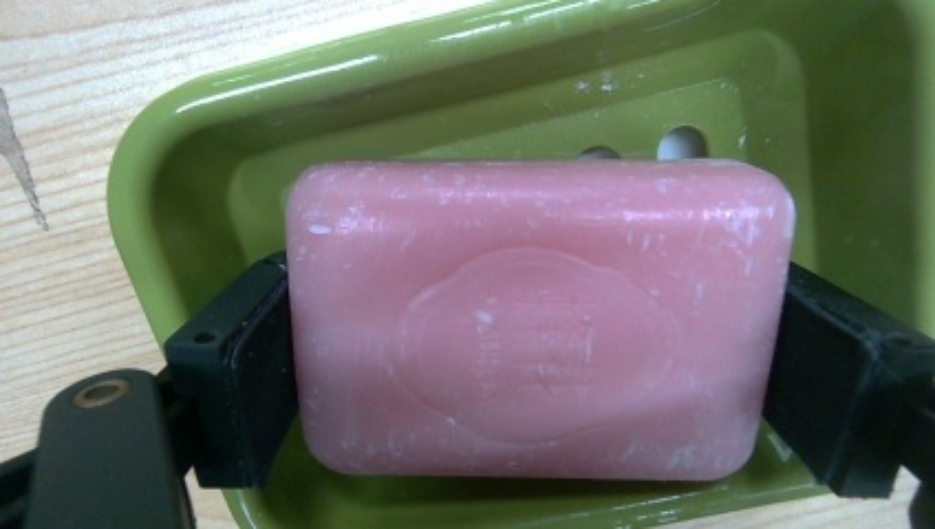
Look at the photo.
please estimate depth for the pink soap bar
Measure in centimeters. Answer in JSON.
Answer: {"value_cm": 7.0}
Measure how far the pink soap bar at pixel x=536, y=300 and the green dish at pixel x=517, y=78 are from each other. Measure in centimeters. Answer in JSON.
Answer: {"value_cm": 3.9}
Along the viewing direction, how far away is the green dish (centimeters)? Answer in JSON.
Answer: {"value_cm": 8.1}
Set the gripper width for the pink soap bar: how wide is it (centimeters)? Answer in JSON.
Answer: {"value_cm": 4.8}
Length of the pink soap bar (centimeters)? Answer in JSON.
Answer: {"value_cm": 7.3}
